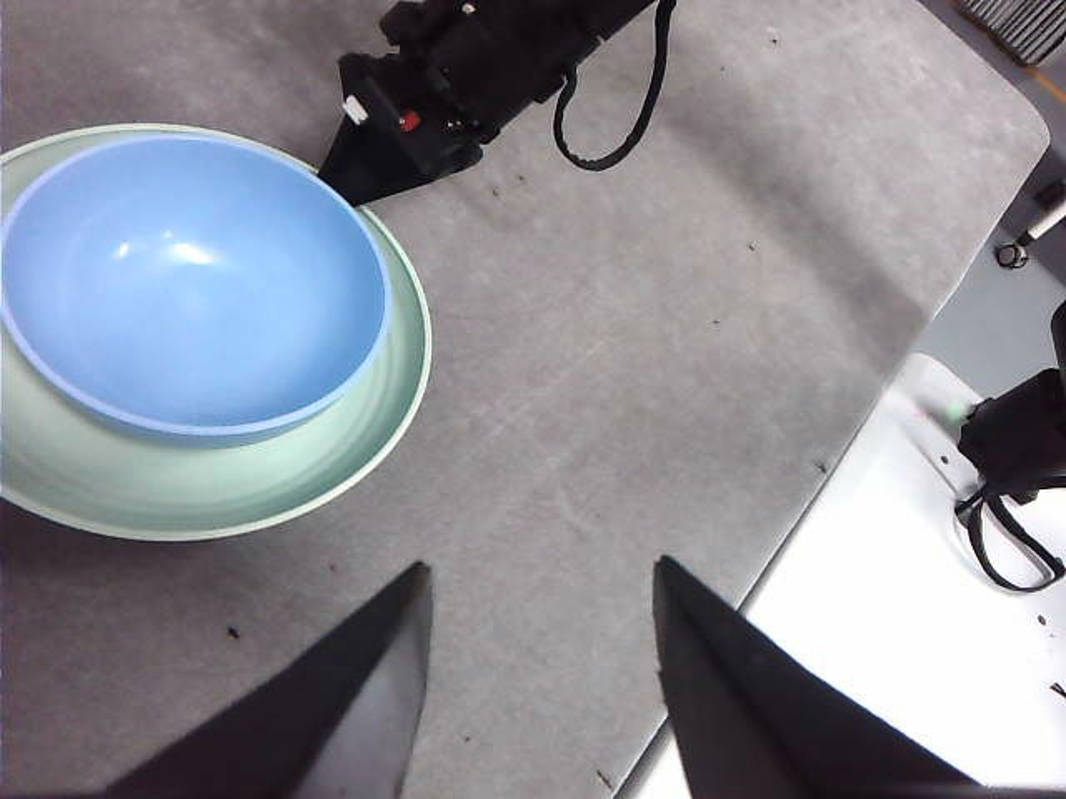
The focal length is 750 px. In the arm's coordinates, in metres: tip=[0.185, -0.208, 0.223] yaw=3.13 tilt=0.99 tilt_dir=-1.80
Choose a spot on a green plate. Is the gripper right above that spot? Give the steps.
Green plate: at (84, 475)
Where the gripper would land: (377, 772)
Offset right in the image ≈ -0.118 m
Offset up in the image ≈ 0.085 m
Image right, in the arm's axes = (cos(yaw), sin(yaw)) = (cos(3.13), sin(3.13)) = (-1.000, 0.012)
Image up, in the arm's axes = (-sin(yaw), cos(yaw)) = (-0.012, -1.000)
Move = offset right · image right + offset up · image up = -0.118 · (-1.000, 0.012) + 0.085 · (-0.012, -1.000) = (0.117, -0.086) m
Target = tip + move = (0.185, -0.208) + (0.117, -0.086) = (0.302, -0.294) m
Length of the move = √(0.117² + (-0.086)²) = 0.145 m
Lined up (within 0.02 m)? 0.145 ≥ 0.02, so no
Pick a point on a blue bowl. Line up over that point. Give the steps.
Blue bowl: at (197, 290)
Where the gripper would land: (377, 772)
Offset right in the image ≈ -0.102 m
Offset up in the image ≈ 0.174 m
Image right, in the arm's axes = (cos(yaw), sin(yaw)) = (cos(3.13), sin(3.13)) = (-1.000, 0.012)
Image up, in the arm's axes = (-sin(yaw), cos(yaw)) = (-0.012, -1.000)
Move = offset right · image right + offset up · image up = -0.102 · (-1.000, 0.012) + 0.174 · (-0.012, -1.000) = (0.100, -0.175) m
Target = tip + move = (0.185, -0.208) + (0.100, -0.175) = (0.285, -0.383) m
Length of the move = √(0.100² + (-0.175)²) = 0.202 m
Lined up already (within 0.02 m)? 0.202 ≥ 0.02, so no
